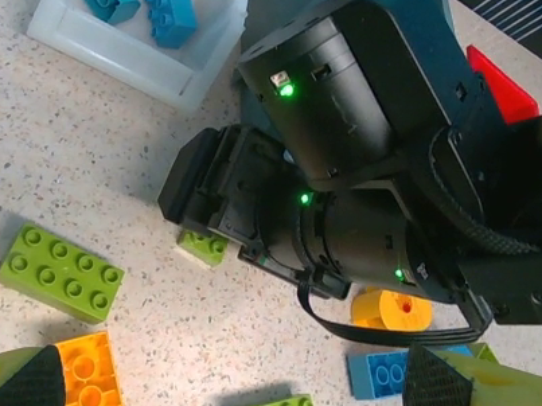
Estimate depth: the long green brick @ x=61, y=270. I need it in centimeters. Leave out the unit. 27.9
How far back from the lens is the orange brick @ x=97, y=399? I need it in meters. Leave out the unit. 0.270
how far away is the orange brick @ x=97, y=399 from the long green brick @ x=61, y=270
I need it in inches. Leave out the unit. 2.8
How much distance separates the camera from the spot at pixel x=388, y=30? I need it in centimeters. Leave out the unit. 16.4
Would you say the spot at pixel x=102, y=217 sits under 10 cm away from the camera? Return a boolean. False
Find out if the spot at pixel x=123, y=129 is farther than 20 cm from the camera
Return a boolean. True
